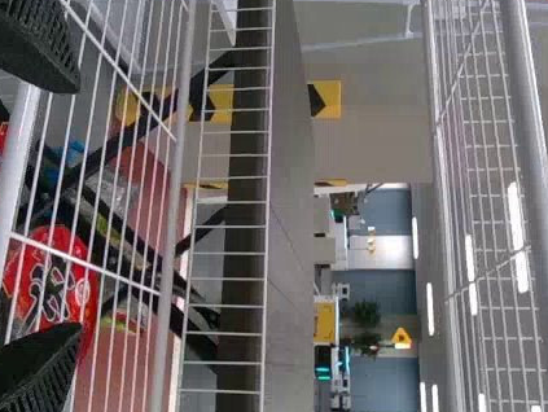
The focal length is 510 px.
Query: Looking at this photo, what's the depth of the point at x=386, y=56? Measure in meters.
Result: Roughly 1.70 metres from the viewpoint.
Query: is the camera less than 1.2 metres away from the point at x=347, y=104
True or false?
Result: False.
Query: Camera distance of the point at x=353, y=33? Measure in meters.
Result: 1.75 metres or so.
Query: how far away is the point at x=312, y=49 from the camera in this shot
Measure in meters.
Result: Around 1.74 metres.
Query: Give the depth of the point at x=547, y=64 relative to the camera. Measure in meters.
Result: The point at x=547, y=64 sits about 1.60 metres away.
